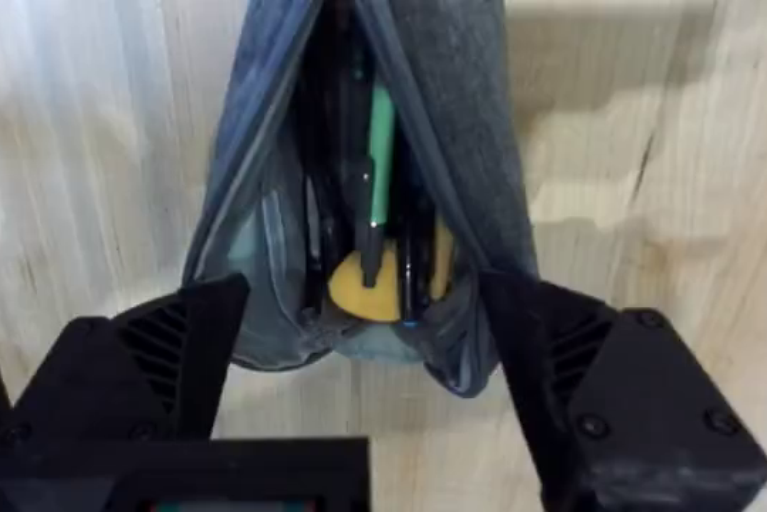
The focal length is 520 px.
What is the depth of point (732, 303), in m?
0.261
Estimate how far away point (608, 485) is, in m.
0.101
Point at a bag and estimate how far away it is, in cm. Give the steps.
Location: (432, 40)
Endpoints: (212, 163), (526, 204)
Size in pixels = √((526 − 212)² + (204 − 163)²) = 317 px
Actual size ≈ 12.0 cm
Distance from the camera = focal length × actual size / size in pixels = 520 × 12.0 / 317 = 19.7 cm
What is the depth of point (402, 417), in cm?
32.1
